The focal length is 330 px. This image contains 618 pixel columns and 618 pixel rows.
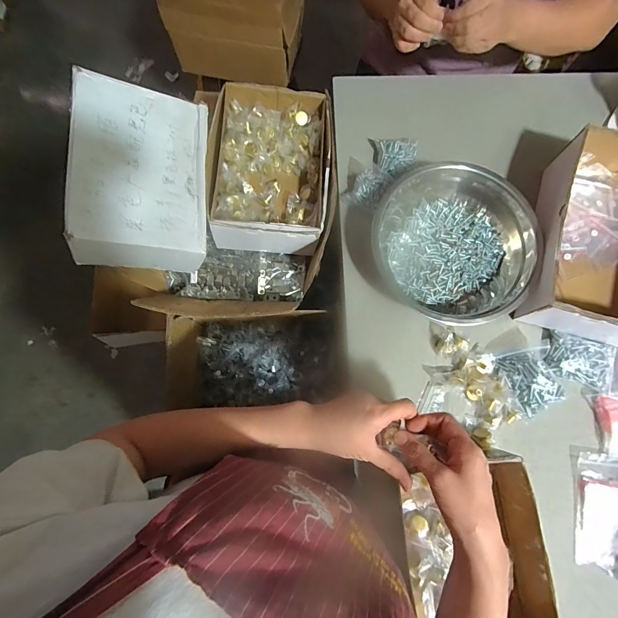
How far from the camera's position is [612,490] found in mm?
485

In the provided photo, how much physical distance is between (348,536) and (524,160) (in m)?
0.660

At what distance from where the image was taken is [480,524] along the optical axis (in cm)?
30.5

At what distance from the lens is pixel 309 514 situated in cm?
30.3

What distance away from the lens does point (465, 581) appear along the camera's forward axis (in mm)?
310

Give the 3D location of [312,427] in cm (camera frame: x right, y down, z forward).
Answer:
(0.4, 14.2, 39.1)

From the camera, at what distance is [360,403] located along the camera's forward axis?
38.3 centimetres

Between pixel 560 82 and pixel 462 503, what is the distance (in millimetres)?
757

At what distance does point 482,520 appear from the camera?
0.306m

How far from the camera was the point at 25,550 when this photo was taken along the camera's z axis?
186 millimetres

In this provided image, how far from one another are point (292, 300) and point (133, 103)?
41.9 cm

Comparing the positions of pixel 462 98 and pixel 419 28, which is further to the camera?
pixel 462 98

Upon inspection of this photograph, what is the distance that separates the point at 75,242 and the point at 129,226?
0.074 meters

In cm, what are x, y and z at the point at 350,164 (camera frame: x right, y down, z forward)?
(7.3, -25.3, 59.8)

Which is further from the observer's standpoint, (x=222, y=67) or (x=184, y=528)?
(x=222, y=67)

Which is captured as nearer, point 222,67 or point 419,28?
point 419,28

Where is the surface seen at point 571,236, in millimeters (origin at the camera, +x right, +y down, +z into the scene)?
(434, -119, 561)

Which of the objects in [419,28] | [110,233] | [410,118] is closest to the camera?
[110,233]

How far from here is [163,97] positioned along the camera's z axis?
0.573m

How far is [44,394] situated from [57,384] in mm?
60

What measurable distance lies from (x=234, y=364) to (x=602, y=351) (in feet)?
2.206

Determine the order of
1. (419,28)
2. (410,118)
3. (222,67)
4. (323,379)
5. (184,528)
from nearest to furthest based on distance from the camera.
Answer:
(184,528), (419,28), (410,118), (323,379), (222,67)

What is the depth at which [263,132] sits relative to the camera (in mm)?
652
